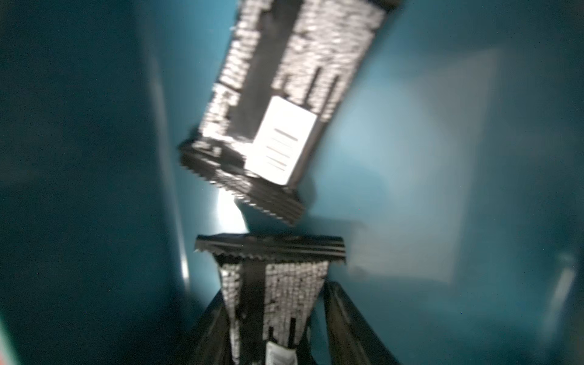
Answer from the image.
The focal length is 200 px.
The Euclidean distance from the surface at (x=240, y=102) to the surface at (x=142, y=140) measures 4.5 centimeters.
In camera coordinates, the surface at (x=240, y=102) has a depth of 7.2 centimeters.
The range from the camera to the black packet at (x=271, y=303) is 7.7 centimeters.
